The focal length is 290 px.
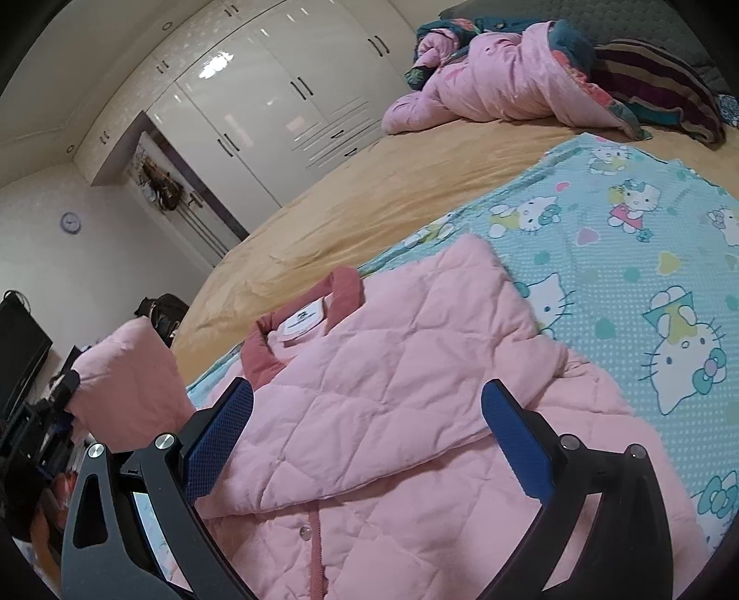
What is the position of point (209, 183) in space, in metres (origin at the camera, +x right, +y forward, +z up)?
(-1.418, 2.082, 1.083)

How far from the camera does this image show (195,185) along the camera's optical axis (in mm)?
2161

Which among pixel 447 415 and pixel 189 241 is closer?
pixel 447 415

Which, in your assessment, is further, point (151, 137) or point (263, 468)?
point (151, 137)

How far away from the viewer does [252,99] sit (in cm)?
177.5

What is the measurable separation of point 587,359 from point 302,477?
26.1cm

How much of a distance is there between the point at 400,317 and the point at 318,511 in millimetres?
198

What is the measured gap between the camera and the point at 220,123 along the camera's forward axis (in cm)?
181.7

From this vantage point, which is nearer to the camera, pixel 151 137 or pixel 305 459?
pixel 305 459

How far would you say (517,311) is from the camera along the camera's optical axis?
0.210 meters

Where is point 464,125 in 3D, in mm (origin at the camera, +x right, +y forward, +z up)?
(349, 832, 643)

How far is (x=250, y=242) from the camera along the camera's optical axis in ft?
4.554

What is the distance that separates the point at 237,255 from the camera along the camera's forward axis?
4.446 feet

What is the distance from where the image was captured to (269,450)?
0.239 m

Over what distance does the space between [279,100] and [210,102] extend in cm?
62.4

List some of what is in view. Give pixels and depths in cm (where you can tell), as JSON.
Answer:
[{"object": "bed", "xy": [333, 207]}, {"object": "jacket", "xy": [393, 383], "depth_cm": 22.4}, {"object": "light blue cartoon-cat blanket", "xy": [647, 286]}]

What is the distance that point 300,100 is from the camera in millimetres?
1886

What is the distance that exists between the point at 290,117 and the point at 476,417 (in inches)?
99.75
